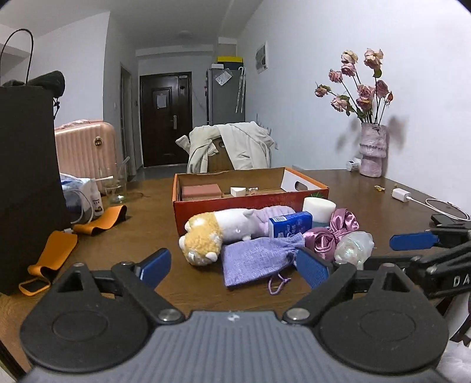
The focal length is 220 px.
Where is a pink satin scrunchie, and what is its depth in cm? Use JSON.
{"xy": [333, 233], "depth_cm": 34.0}
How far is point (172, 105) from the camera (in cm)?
438.7
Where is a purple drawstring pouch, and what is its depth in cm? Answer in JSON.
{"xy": [253, 259], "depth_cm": 28.9}
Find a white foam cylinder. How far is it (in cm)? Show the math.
Position in the image: (319, 208)
Endpoints: (302, 210), (332, 214)
Apparent size = √((332 − 302)² + (214 − 210)²) = 30 px
Real size ≈ 5.3 cm
Distance = focal length × real size ÷ apparent size = 220 × 5.3 ÷ 30 = 38.9 cm
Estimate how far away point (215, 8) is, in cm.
224.9
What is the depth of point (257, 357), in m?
0.042
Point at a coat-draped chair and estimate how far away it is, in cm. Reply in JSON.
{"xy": [232, 147], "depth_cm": 133.7}
